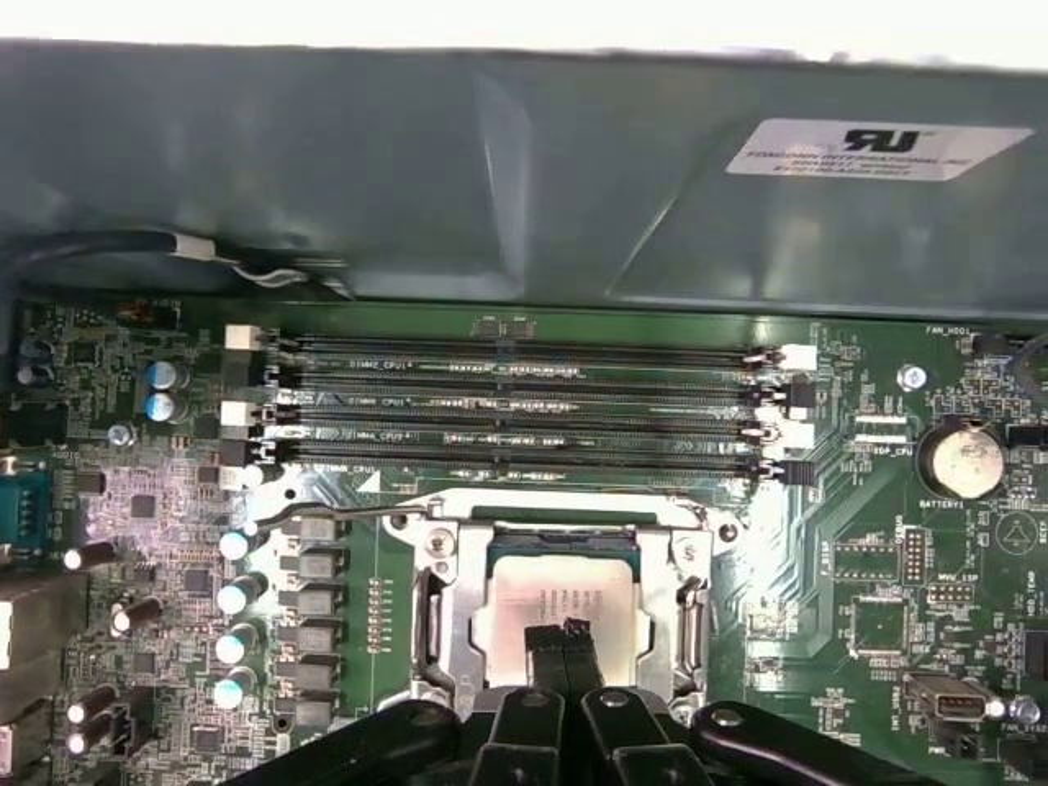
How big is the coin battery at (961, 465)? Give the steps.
Actual size ≈ 2.2 cm
Edges: (961, 421), (961, 498)
Size in pixels = 498 - 421 = 77 px
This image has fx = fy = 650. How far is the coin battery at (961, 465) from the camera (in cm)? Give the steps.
Depth = focal length * actual size / size in pixels = 650 * 2.2 / 77 = 18.6 cm
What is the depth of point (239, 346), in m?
0.170
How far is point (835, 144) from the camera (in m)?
0.077
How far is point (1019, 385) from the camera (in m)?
0.188
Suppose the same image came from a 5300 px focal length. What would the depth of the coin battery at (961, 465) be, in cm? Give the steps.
Depth = focal length * actual size / size in pixels = 5300 * 2.2 / 77 = 151.4 cm
